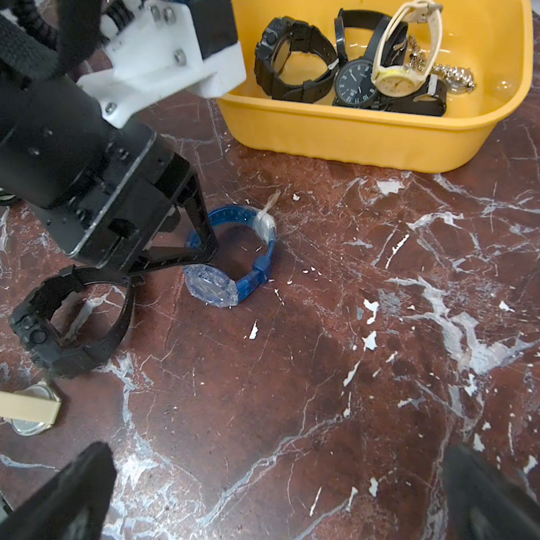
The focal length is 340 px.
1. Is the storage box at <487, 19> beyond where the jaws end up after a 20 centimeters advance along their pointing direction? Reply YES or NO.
YES.
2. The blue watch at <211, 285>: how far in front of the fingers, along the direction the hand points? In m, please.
0.144
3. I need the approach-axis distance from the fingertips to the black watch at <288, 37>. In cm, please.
31.1
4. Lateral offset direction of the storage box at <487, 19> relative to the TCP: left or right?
right
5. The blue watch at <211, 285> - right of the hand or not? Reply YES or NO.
NO.
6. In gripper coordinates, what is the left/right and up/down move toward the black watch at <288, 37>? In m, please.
right 0.009, up 0.122
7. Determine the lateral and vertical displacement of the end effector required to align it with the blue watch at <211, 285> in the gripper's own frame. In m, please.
left 0.047, down 0.031
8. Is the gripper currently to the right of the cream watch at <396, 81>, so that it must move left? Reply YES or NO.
NO.
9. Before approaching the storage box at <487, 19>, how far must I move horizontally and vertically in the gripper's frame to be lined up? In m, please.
right 0.178, up 0.131
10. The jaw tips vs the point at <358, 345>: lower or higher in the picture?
Lower.
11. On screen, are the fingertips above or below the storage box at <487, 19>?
Below.
